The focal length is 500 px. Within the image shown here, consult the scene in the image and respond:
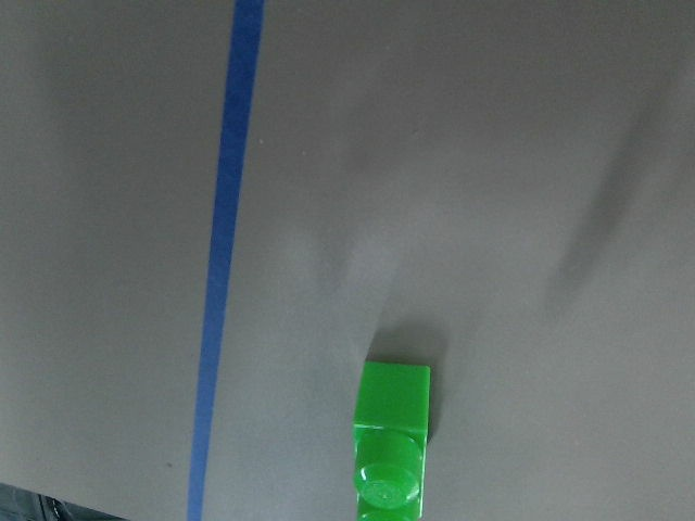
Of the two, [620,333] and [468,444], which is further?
[468,444]

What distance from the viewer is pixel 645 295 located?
0.655 ft

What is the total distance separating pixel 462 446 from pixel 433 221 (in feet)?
0.440

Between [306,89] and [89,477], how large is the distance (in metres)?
0.305

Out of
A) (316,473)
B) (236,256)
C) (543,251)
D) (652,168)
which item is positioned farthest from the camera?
(316,473)

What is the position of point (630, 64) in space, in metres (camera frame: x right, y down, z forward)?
(0.088, -0.061, 0.157)

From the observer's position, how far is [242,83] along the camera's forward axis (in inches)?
7.03

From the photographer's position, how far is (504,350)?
0.738 feet

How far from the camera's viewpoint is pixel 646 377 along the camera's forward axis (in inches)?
8.71

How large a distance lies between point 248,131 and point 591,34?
0.392 feet

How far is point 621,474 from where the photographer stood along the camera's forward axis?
0.843ft

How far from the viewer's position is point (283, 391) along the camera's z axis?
0.262m

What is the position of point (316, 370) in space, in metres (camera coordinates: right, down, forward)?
(-0.016, 0.056, 0.250)

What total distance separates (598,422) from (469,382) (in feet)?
0.214

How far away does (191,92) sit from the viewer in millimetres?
183

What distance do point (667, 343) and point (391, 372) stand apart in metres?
0.117

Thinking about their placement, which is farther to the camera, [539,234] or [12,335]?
[12,335]

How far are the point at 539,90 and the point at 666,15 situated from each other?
1.57 inches

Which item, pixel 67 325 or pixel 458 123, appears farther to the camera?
pixel 67 325

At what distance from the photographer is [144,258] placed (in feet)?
0.748

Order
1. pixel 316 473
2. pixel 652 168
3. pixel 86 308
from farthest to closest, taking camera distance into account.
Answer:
pixel 316 473 > pixel 86 308 > pixel 652 168

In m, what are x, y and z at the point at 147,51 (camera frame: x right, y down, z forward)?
(-0.071, -0.074, 0.178)

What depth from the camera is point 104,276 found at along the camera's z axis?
0.237 m
